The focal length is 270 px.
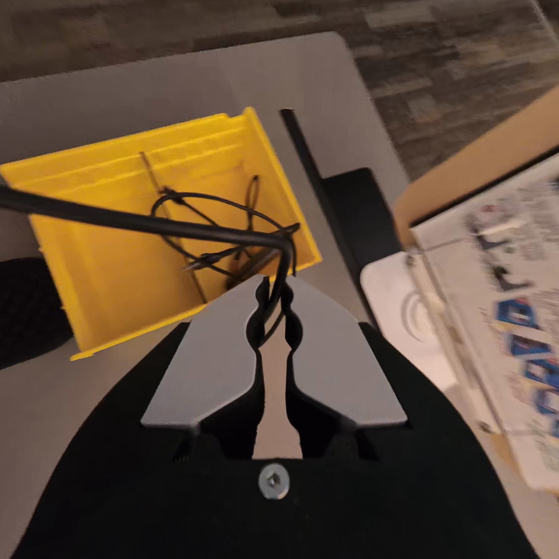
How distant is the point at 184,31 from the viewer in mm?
1338

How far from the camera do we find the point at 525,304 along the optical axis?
0.241m

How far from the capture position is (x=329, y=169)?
471 millimetres

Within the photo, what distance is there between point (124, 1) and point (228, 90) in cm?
142.7

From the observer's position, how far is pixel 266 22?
1441 millimetres

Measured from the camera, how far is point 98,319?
33.9cm

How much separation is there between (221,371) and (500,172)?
289mm

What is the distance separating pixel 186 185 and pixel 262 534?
0.440 metres

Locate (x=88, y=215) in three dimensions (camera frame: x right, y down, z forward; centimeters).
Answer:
(-6.1, -2.0, 8.7)

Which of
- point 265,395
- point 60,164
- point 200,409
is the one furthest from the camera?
point 265,395

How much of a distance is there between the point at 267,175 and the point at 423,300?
247mm

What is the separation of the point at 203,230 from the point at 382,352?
72mm

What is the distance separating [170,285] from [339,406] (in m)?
0.359

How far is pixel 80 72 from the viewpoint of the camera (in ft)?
1.384

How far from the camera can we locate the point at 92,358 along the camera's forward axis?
13.56 inches

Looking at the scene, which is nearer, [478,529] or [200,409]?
[478,529]

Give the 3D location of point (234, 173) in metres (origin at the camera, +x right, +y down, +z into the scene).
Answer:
(-0.073, -0.165, 0.436)

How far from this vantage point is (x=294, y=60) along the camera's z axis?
0.503 meters

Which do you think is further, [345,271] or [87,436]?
[345,271]

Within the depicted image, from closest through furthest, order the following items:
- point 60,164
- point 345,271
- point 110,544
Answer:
point 110,544 < point 60,164 < point 345,271

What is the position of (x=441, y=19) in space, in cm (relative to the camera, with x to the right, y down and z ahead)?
(96.3, -153.4, 169.8)

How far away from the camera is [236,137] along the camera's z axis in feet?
1.251
